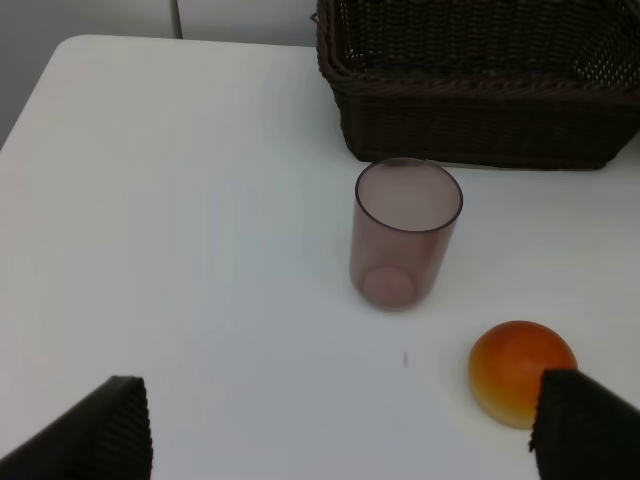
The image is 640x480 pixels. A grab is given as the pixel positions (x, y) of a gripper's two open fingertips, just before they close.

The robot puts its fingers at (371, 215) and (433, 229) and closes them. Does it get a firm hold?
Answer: No

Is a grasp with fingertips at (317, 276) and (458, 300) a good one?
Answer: No

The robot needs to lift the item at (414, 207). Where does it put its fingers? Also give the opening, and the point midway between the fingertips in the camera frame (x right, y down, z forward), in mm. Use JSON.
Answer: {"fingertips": [[338, 208], [467, 236]], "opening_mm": 90, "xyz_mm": [58, -10, 419]}

